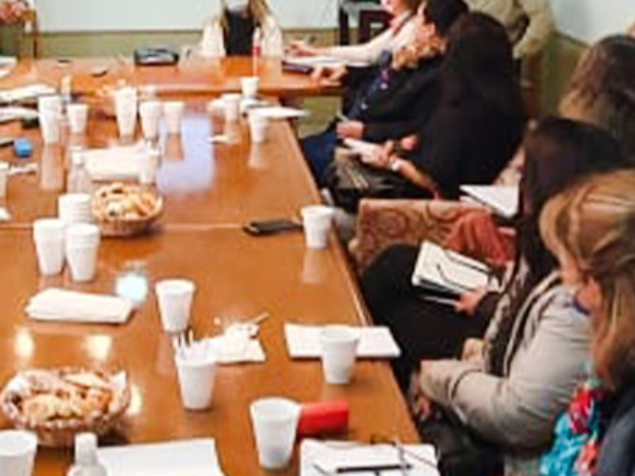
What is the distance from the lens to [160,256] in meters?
3.33

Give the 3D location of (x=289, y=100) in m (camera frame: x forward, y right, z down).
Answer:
(7.12, -0.14, -0.67)

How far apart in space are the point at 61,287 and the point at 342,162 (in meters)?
2.58

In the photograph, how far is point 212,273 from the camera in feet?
10.4

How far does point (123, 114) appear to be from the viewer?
16.8 feet

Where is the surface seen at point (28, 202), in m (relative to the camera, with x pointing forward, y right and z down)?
(3.98, -0.81, -0.10)

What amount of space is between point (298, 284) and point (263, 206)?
0.86m

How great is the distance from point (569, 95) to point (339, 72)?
276cm

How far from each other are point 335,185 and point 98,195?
185 centimetres

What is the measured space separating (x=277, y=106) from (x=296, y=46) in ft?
4.64

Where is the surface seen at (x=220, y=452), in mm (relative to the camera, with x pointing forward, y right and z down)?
(2176, -147, 321)

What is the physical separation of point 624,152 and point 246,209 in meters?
1.02

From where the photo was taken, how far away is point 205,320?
9.22 ft

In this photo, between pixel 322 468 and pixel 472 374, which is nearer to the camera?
pixel 322 468

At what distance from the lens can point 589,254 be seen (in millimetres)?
2007

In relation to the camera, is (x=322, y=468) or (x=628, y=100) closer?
(x=322, y=468)

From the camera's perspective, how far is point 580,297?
2.11 metres

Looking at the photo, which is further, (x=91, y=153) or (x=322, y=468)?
(x=91, y=153)

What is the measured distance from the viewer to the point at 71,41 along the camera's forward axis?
963 centimetres

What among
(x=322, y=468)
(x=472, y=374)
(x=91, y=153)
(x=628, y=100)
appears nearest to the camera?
(x=322, y=468)

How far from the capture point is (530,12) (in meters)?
8.72

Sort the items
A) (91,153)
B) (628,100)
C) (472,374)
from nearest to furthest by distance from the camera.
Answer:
(472,374), (628,100), (91,153)

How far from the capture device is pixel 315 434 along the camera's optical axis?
224 cm
